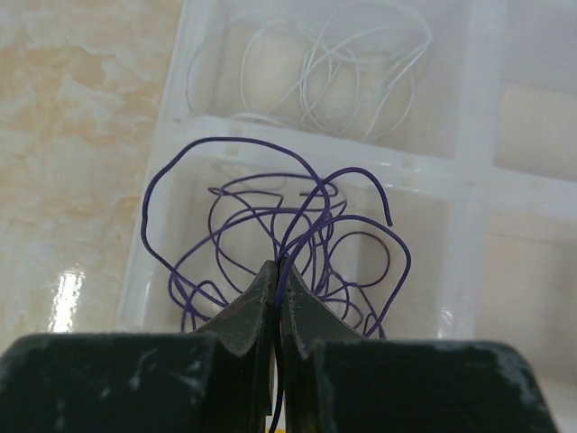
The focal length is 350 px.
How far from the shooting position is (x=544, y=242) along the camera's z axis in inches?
10.28

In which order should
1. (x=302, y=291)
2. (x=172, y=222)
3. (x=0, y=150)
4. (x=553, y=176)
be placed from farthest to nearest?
(x=553, y=176)
(x=0, y=150)
(x=172, y=222)
(x=302, y=291)

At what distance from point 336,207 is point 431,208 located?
0.252 ft

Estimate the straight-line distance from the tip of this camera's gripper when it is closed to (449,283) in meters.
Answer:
0.09

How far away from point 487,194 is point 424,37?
115 millimetres

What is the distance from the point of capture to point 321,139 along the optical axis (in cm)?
17.8

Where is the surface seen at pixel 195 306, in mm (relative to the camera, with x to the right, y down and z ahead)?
(-64, 59, 241)

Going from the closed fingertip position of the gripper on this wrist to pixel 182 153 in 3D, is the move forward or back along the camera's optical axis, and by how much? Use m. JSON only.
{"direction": "forward", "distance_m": 0.038}

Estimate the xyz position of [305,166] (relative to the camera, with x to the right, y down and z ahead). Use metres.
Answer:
(0.008, -0.026, 0.176)

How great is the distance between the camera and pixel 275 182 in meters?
0.25

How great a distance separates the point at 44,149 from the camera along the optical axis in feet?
0.80

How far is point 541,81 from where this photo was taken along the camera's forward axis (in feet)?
0.88

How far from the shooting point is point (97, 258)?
0.24 metres

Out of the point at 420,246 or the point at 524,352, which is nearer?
the point at 420,246

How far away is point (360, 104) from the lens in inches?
10.32

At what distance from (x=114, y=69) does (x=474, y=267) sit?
26.8 cm

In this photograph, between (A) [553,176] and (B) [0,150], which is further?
(A) [553,176]

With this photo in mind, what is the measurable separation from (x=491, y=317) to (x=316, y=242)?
141 mm

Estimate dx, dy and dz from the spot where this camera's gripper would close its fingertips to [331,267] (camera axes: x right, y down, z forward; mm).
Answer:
(34, 14, 100)

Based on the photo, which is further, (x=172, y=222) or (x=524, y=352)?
(x=524, y=352)

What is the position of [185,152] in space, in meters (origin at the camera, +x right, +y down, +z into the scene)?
(-0.054, -0.035, 0.184)

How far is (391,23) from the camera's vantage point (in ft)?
0.75

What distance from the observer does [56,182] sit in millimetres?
242

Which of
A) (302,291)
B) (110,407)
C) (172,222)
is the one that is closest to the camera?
(110,407)

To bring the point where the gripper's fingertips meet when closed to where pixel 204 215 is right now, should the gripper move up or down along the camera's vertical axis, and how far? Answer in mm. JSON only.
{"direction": "up", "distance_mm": 23}

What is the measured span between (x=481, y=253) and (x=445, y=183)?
41mm

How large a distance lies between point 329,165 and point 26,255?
213 millimetres
